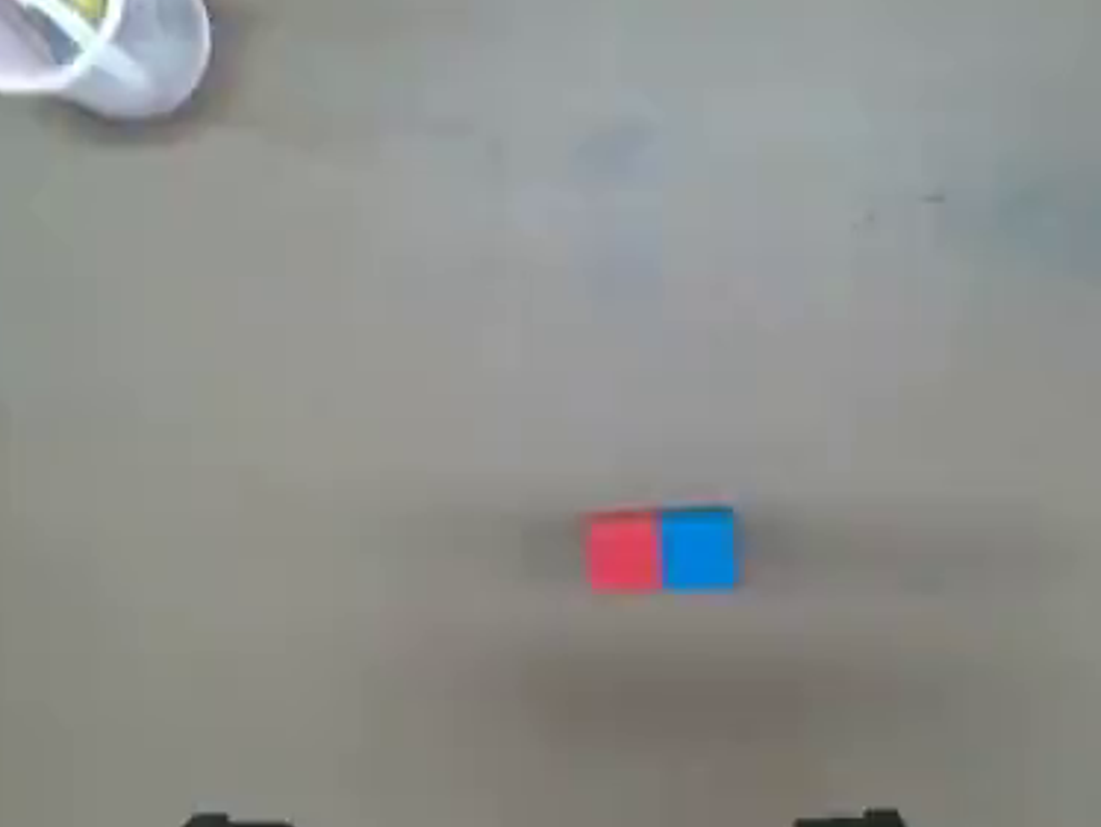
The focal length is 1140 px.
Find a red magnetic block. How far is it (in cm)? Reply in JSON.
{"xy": [625, 540], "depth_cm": 54.8}
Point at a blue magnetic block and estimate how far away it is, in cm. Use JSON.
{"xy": [696, 537], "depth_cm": 54.2}
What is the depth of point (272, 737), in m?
0.609
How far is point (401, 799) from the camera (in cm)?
61.0
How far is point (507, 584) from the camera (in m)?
0.590
